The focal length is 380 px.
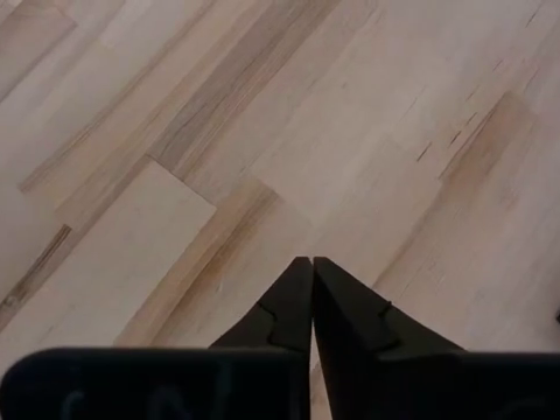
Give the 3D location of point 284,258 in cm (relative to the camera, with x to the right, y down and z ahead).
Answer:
(0.2, 2.6, 20.4)

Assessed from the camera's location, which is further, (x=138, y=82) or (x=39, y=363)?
(x=138, y=82)

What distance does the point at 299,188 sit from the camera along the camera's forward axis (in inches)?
8.16

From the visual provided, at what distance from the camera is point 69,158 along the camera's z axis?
0.622 ft

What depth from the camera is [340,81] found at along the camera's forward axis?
21.5 cm

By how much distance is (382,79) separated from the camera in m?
0.219

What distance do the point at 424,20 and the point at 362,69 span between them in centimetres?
5.2

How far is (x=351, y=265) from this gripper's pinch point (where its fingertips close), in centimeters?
10.4

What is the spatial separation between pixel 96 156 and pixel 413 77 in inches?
7.17

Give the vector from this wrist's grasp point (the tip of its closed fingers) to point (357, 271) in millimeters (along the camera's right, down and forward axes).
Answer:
(33, 14, 100)

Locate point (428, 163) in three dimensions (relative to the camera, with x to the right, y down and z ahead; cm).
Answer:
(8.7, -2.7, 22.0)

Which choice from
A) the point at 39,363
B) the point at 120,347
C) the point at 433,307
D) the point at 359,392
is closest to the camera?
the point at 39,363

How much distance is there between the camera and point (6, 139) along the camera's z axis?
0.607 feet

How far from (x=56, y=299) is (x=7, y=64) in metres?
0.119

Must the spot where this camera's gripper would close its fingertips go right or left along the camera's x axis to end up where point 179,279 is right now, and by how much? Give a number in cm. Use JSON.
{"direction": "left", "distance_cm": 6.2}

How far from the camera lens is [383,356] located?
0.184ft

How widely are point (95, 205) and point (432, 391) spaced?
187 mm

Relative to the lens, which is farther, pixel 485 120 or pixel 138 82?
pixel 485 120

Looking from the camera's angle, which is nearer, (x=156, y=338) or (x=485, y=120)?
(x=156, y=338)

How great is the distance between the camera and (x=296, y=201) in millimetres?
207

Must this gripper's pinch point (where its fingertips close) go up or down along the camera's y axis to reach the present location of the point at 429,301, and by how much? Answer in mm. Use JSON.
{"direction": "down", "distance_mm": 32}

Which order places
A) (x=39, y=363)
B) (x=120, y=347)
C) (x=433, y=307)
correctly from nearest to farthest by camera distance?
(x=39, y=363)
(x=120, y=347)
(x=433, y=307)

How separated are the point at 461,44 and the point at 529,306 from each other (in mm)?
163

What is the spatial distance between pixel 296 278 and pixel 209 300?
118mm

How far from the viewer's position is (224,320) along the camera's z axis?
0.197 metres

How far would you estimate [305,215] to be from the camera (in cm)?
20.7

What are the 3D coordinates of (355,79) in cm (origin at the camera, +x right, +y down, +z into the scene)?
(4.3, -7.4, 21.7)
